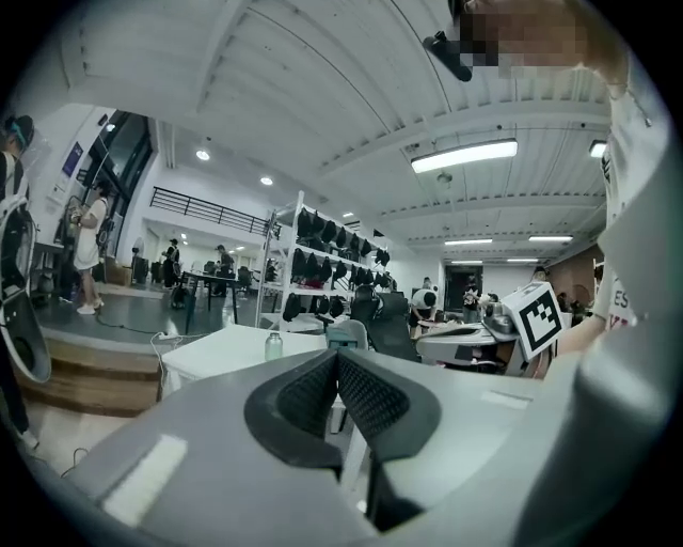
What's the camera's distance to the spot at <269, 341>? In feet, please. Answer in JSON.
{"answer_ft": 1.9}
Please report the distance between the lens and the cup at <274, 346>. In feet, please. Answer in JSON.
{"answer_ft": 1.9}
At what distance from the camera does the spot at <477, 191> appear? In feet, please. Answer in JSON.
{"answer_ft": 7.1}
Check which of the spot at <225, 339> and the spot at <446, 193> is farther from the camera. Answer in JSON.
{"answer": "spot at <446, 193>"}
